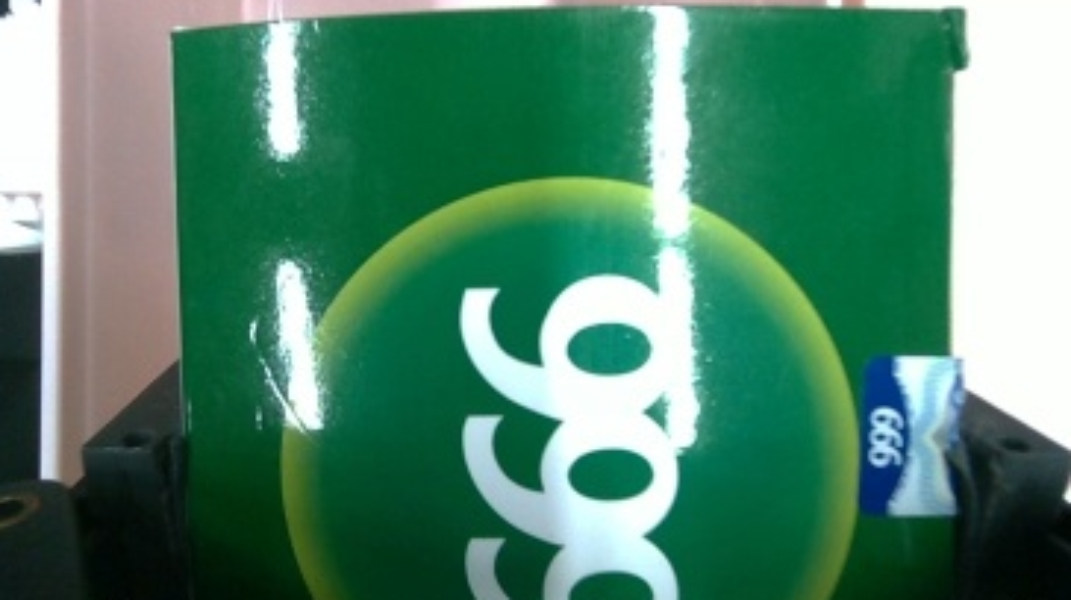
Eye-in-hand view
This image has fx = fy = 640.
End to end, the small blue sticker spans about 1.7 cm.
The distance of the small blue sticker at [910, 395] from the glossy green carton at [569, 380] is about 3.5 cm.
